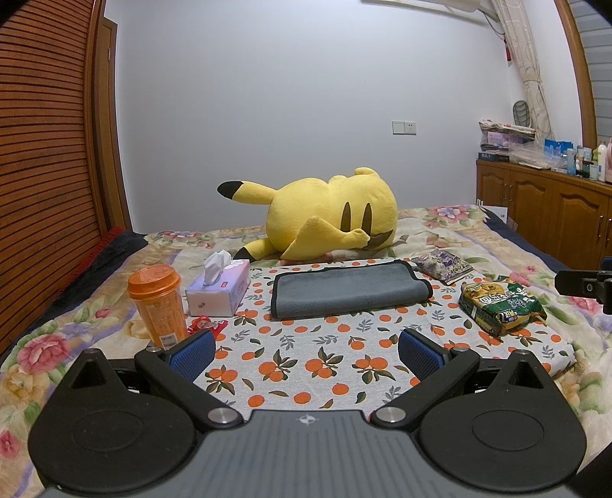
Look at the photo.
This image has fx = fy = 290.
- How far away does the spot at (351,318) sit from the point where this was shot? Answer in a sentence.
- I'd say 48.3 cm.
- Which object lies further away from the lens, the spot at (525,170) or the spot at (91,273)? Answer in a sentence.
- The spot at (525,170) is more distant.
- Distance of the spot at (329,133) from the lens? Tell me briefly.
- Depth: 169.0 cm.
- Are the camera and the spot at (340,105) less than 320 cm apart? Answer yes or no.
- yes
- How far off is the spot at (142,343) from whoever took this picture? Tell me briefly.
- Close to 44.9 cm.
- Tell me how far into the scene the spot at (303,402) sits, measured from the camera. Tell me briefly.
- 31.5 cm, roughly.
